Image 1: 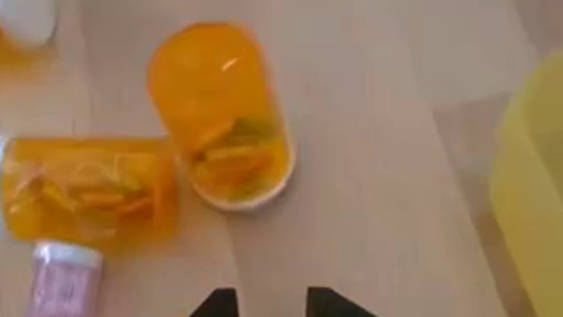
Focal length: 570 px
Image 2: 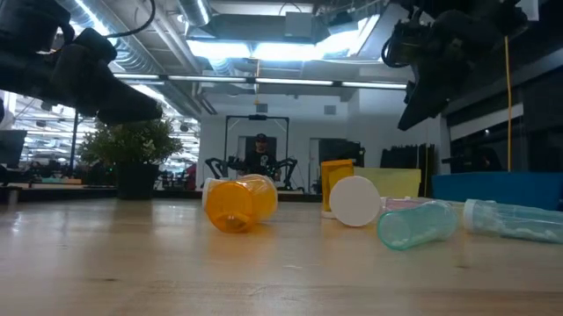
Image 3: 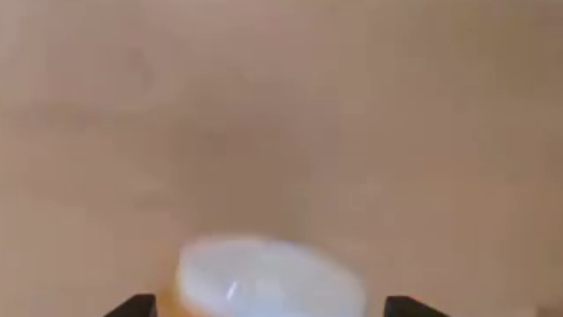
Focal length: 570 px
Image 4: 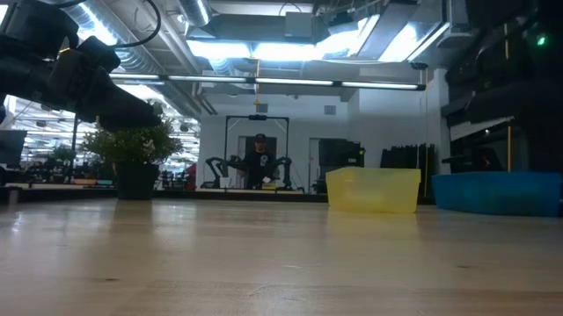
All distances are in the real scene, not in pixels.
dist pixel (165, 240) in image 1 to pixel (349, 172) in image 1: 8.0 centimeters.
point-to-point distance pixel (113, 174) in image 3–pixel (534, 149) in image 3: 12.4 centimeters.
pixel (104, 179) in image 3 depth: 13.9 centimeters.
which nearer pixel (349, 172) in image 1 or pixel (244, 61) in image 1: Pixel (244, 61) in image 1.
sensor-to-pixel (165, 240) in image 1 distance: 23.0 centimeters.
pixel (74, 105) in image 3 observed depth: 13.4 centimeters.
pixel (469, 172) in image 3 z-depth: 17.4 centimeters.
